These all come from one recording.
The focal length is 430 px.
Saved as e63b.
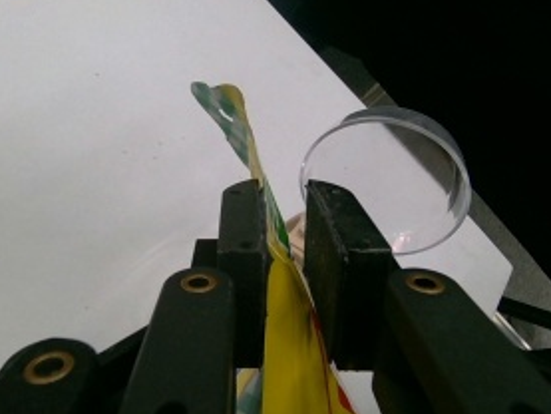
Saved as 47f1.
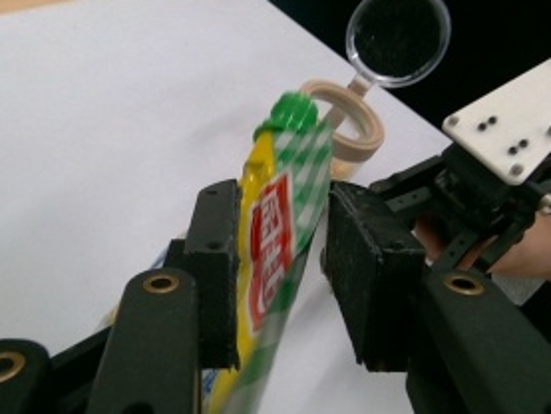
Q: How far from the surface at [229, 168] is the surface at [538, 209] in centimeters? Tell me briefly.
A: That's roughly 23.6 centimeters.
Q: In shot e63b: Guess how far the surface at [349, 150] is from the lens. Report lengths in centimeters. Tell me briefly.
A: I'd say 21.4 centimeters.
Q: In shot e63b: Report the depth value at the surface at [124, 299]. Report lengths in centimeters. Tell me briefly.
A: About 27.4 centimeters from the camera.
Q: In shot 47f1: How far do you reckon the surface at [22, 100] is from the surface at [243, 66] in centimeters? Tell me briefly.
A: 25.1 centimeters or so.
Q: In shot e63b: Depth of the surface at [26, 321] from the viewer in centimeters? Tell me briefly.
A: It's about 24.1 centimeters away.
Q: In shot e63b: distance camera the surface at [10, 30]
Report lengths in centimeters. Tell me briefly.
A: Estimated at 30.5 centimeters.
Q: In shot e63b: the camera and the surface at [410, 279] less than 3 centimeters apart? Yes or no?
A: no
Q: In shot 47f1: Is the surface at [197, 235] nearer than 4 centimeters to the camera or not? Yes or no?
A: no
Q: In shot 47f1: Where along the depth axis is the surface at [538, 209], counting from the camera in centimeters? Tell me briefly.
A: It's about 26.4 centimeters away.
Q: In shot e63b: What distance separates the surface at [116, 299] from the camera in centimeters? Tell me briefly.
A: 27.1 centimeters or so.
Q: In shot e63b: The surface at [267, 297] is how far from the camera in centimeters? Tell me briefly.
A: It's 9.1 centimeters away.
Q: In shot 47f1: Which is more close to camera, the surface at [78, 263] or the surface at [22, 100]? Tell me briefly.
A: The surface at [78, 263], it seems.
